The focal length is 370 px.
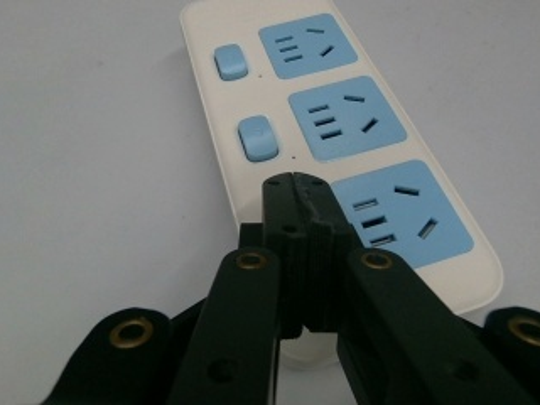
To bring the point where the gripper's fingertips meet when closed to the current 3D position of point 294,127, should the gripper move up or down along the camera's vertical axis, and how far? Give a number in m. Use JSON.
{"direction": "up", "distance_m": 0.029}

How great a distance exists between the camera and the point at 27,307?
0.437ft

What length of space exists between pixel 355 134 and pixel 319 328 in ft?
0.24

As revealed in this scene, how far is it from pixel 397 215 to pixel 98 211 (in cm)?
11.8

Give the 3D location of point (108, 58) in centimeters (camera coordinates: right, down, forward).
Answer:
(-8.8, -7.9, 19.9)

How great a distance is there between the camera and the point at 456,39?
192mm

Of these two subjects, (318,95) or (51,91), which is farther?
(51,91)

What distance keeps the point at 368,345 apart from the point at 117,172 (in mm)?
134

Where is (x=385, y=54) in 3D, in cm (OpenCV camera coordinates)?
(6.0, -7.6, 18.9)

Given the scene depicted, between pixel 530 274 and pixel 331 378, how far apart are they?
8.1 centimetres

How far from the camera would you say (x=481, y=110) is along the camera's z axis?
168 millimetres

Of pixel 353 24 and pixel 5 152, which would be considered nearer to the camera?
pixel 5 152

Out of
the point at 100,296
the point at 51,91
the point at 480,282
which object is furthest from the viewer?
the point at 51,91

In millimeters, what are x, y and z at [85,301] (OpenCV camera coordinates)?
(-68, 36, 134)

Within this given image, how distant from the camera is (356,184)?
11.8 cm

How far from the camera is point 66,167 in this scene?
0.538 ft

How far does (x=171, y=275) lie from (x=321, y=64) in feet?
0.33

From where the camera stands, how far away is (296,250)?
0.08 metres

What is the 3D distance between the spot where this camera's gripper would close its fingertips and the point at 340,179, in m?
0.02

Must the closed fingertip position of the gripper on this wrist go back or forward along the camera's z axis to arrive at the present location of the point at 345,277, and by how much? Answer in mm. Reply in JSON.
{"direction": "back", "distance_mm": 37}

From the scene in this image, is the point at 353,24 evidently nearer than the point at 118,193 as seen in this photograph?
No

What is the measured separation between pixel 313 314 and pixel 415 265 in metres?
0.04

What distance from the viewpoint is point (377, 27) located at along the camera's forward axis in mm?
199

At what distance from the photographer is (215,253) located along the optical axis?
14.1 centimetres

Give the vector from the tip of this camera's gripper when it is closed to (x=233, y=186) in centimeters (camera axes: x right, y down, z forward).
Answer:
(-2.1, -0.7, 0.9)

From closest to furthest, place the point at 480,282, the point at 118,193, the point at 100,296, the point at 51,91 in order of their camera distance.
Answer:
the point at 480,282 < the point at 100,296 < the point at 118,193 < the point at 51,91

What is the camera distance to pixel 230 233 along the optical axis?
0.14 m
